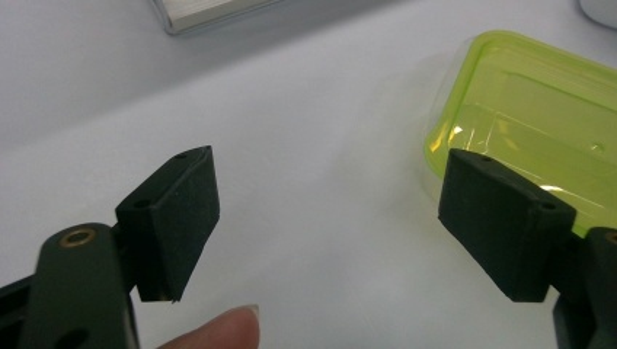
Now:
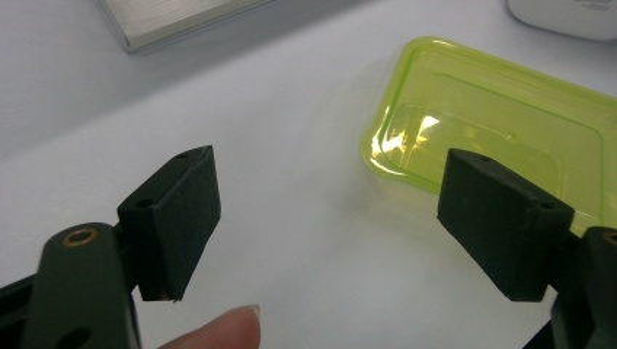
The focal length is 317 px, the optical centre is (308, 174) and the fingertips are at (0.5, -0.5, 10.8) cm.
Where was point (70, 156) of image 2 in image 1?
[105, 139]
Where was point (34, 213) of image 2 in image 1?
[67, 196]
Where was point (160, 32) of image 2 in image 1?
[205, 15]
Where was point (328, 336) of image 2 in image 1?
out of view
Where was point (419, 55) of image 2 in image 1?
[489, 51]
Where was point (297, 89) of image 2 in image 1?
[345, 81]
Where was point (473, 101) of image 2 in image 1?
[547, 104]
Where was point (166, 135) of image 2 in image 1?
[203, 123]
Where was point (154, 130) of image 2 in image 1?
[192, 116]
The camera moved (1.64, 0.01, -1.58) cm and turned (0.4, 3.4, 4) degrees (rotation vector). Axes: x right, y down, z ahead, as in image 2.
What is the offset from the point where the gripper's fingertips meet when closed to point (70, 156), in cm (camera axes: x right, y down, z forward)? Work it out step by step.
Same point in image 1: (105, 139)
Lens distortion: small
With the camera's turn undone = (105, 139) rotated by (-0.4, -3.4, -4) degrees = (76, 155)
Disparity in x = 76 - 70 = 6 px, too small to triangulate
Depth ~ 20.3 cm
Right of the camera ~ -15.4 cm
Down from the camera ~ -1.2 cm
From the fingertips = (right, down, depth) - fingertips = (-15.4, -1.2, 20.3) - (0.5, -0.5, 10.8) = (-15.9, -0.7, 9.5) cm
Between the fingers? no
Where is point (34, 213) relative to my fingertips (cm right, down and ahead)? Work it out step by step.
Same point in image 1: (67, 196)
Lens distortion: small
With the camera's turn undone = (67, 196) rotated by (-0.4, -3.4, -4) degrees = (38, 218)
Disparity in y = 218 - 213 = 5 px, too small to triangulate
Depth ~ 18.5 cm
Right of the camera ~ -16.2 cm
Down from the camera ~ 2.3 cm
From the fingertips = (right, down, depth) - fingertips = (-16.2, 2.3, 18.5) - (0.5, -0.5, 10.8) = (-16.7, 2.8, 7.7) cm
Between the fingers? no
